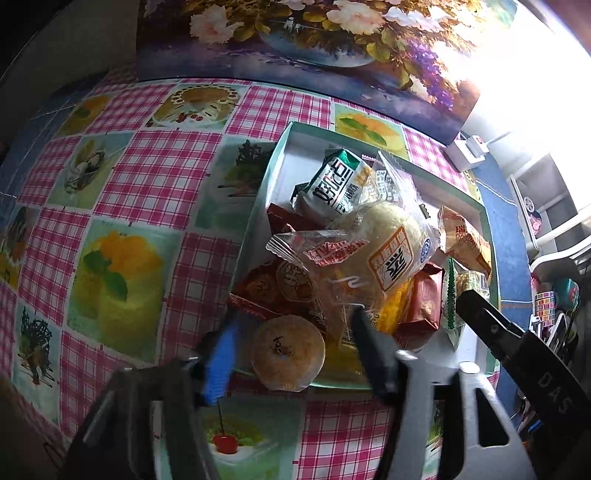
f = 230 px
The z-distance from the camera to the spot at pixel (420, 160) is 27.4 cm.
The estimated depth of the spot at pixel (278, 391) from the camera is 15.3 cm.
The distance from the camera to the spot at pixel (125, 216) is 17.3 cm.
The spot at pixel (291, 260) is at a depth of 11.5 cm.
